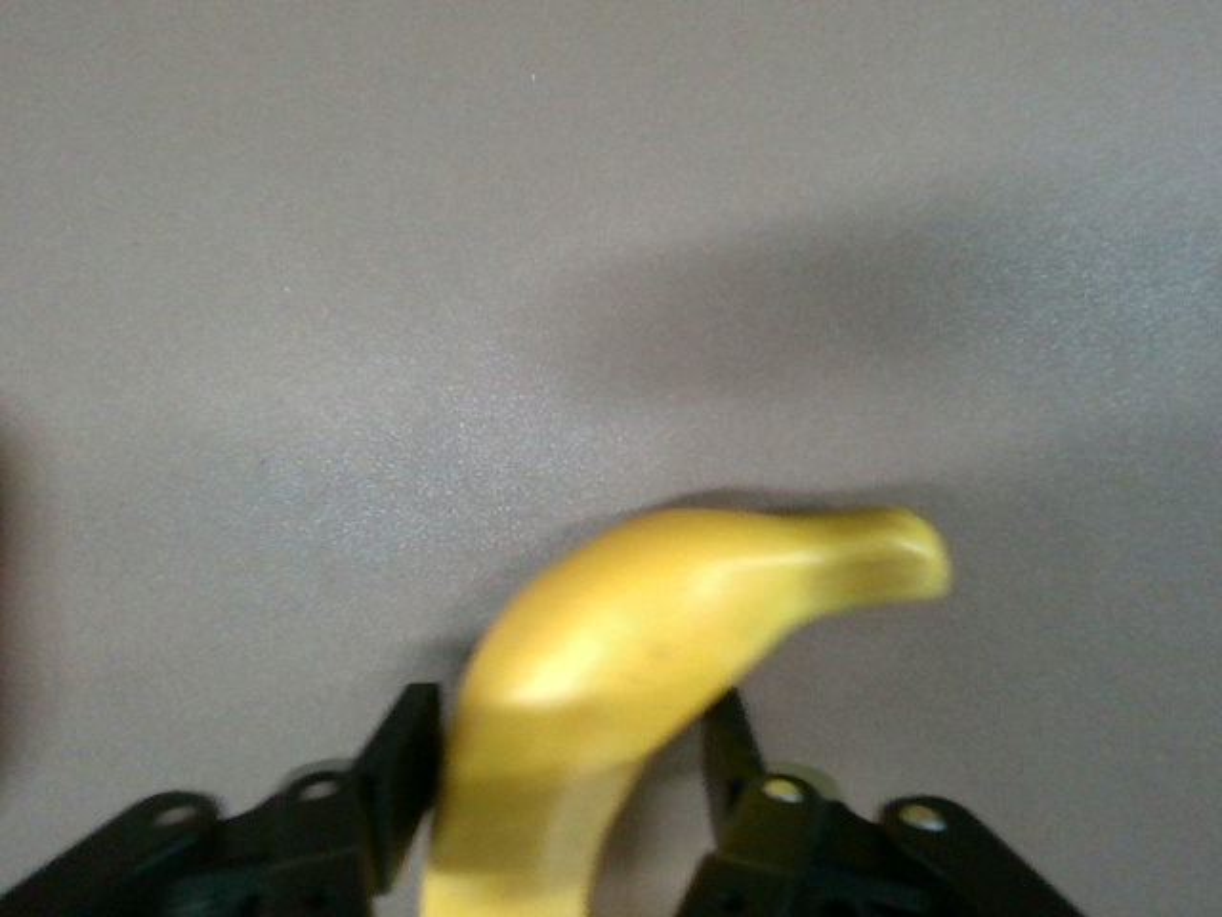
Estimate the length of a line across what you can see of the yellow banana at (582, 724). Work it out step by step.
Real span ≈ 9.5 cm
Edges: (425, 865), (818, 514)
Apparent span = √((818 − 425)² + (865 − 514)²) = 527 px
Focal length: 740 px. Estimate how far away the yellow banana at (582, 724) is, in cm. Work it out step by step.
Depth = focal length × real span ÷ apparent span = 740 × 9.5 ÷ 527 = 13.3 cm
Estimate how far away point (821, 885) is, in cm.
10.3
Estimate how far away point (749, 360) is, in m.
0.150
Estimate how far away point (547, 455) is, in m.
0.158
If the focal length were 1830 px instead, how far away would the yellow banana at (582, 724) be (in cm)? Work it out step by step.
Depth = focal length × real span ÷ apparent span = 1830 × 9.5 ÷ 527 = 33.0 cm
